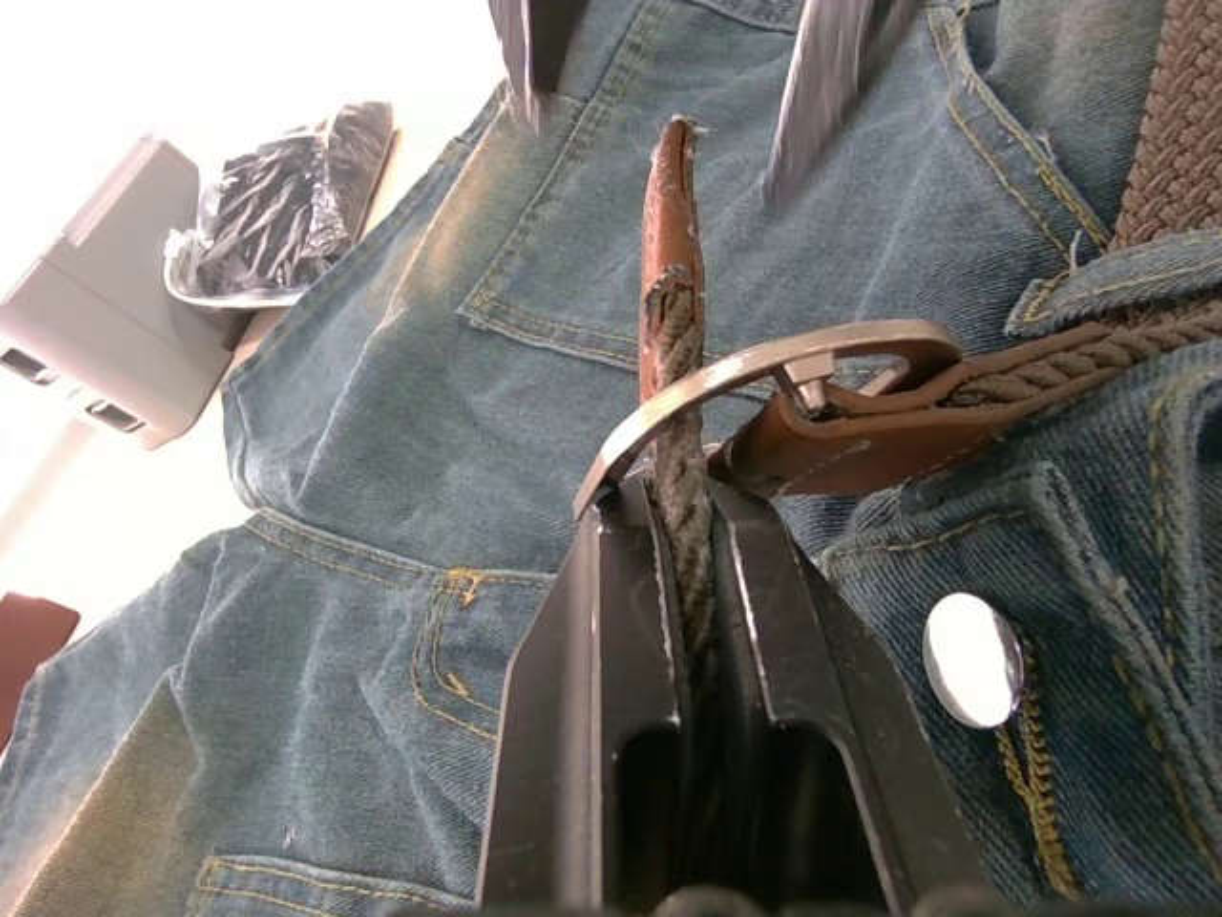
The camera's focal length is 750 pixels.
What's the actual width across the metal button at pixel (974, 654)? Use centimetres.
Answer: 1.2 centimeters
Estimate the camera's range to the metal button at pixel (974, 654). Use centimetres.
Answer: 9.2 centimeters
